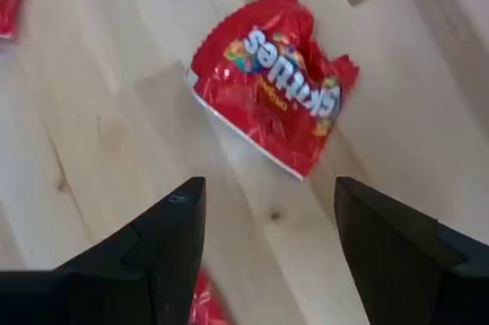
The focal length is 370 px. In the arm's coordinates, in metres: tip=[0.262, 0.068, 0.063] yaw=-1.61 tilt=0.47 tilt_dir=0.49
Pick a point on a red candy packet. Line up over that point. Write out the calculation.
Red candy packet: at (264, 79)
Spot straight below the gripper: (302, 177)
Gap right in the image ~ -0.015 m
Gap up in the image ~ 0.045 m
Image right, in the arm's axes = (cos(yaw), sin(yaw)) = (cos(-1.61), sin(-1.61)) = (-0.039, -0.999)
Image up, in the arm's axes = (-sin(yaw), cos(yaw)) = (0.999, -0.039)
Move = gap right * image right + gap up * image up = -0.015 * (-0.039, -0.999) + 0.045 * (0.999, -0.039) = (0.046, 0.013) m
Target = tip + move = (0.262, 0.068) + (0.046, 0.013) = (0.308, 0.081) m
Distance to move = sqrt(0.046**2 + 0.013**2) = 0.048 m
Lined up before the move (within 0.02 m)? 0.048 >= 0.02, so no
